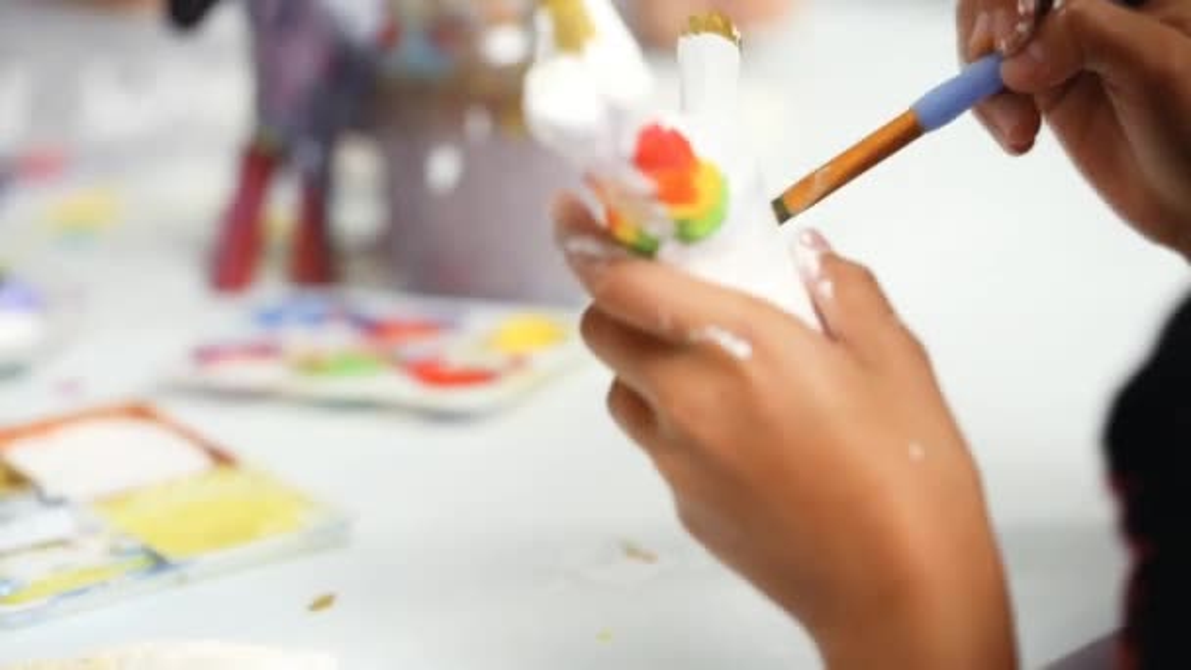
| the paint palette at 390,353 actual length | 0.200 m |
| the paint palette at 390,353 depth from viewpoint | 1.181 m |
